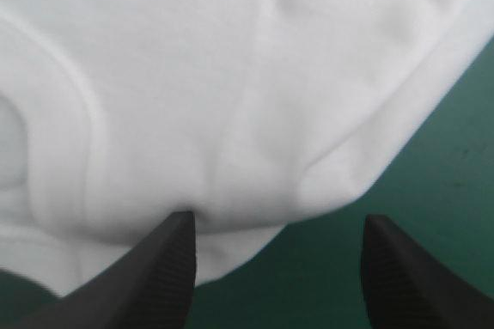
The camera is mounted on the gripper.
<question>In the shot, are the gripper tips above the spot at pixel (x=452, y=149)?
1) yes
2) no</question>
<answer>2) no</answer>
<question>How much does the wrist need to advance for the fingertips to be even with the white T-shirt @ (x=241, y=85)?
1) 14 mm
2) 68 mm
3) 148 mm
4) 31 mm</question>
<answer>4) 31 mm</answer>
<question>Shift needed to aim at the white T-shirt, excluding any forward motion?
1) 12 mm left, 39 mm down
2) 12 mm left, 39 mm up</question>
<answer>2) 12 mm left, 39 mm up</answer>
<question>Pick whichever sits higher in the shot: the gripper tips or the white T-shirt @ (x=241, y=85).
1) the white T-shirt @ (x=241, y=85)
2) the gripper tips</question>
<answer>1) the white T-shirt @ (x=241, y=85)</answer>
